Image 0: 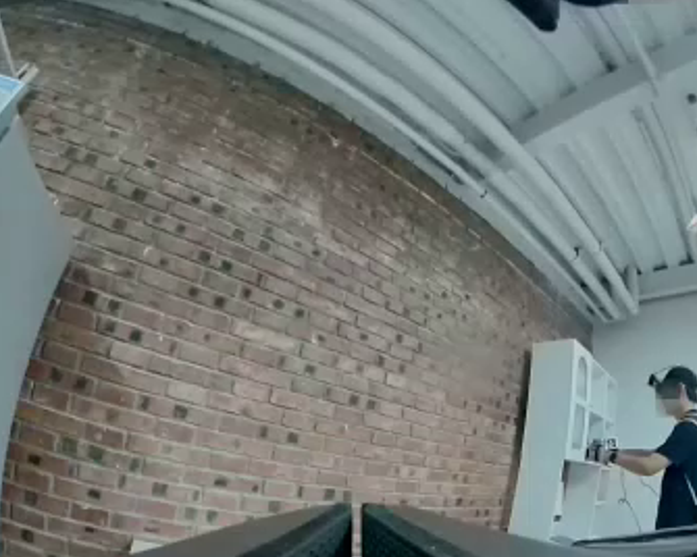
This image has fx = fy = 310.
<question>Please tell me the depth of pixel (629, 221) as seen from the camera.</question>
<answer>About 185.2 centimeters</answer>
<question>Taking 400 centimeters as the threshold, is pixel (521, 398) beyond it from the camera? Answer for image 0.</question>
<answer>No</answer>
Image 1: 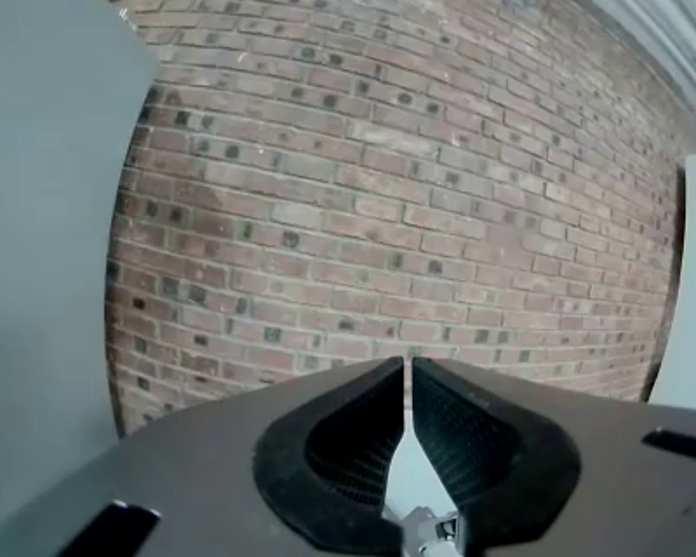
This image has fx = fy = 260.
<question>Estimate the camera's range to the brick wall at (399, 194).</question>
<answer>About 59.2 centimeters</answer>
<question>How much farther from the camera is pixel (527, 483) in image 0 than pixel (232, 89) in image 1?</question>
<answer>75.0 centimeters</answer>
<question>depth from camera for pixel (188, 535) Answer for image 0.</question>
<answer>About 63.8 centimeters</answer>
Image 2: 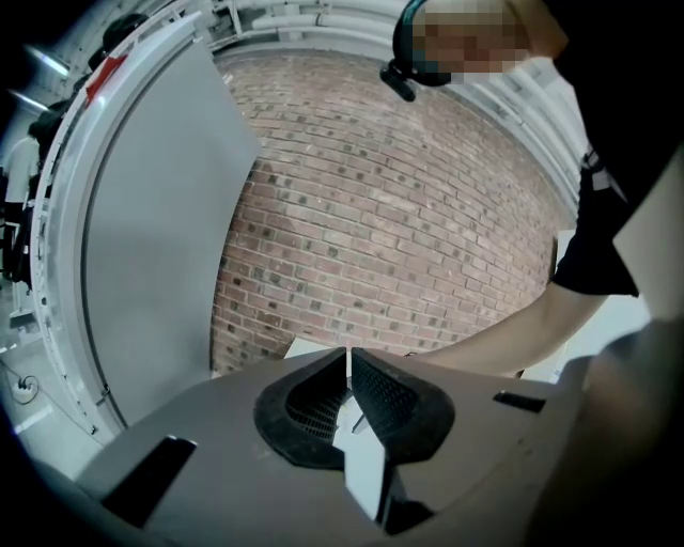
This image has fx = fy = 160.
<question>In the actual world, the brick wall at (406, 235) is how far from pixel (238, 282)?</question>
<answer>About 74.5 centimeters</answer>
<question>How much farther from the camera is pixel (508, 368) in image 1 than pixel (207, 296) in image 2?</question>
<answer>18.7 centimeters</answer>
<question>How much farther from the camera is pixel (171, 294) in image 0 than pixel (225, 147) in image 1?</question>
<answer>29.5 centimeters</answer>
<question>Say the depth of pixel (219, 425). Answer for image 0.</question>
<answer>About 79.8 centimeters</answer>
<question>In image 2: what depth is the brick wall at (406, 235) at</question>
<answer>About 65.3 centimeters</answer>
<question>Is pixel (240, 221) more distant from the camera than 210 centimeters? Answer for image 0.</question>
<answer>No</answer>
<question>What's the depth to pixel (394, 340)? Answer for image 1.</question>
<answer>About 65.6 centimeters</answer>
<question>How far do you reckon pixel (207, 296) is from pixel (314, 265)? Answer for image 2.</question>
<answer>About 44.2 centimeters</answer>
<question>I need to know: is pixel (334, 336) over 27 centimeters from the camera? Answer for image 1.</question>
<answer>Yes</answer>
